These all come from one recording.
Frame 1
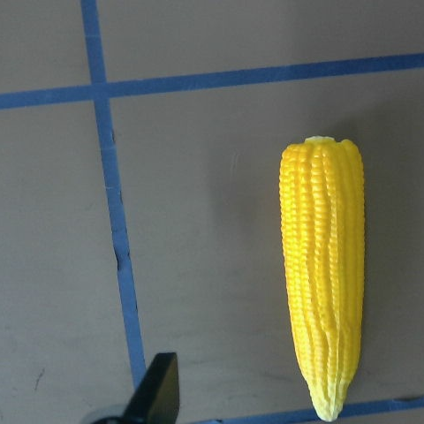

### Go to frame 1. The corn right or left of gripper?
right

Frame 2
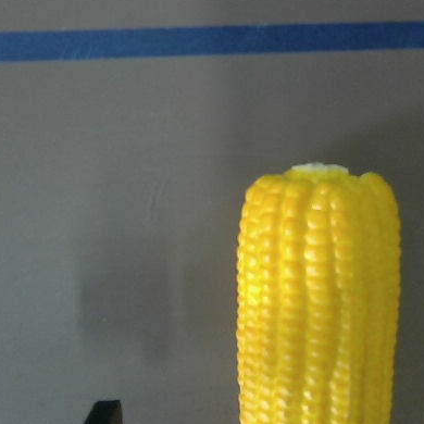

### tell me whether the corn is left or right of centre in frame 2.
right

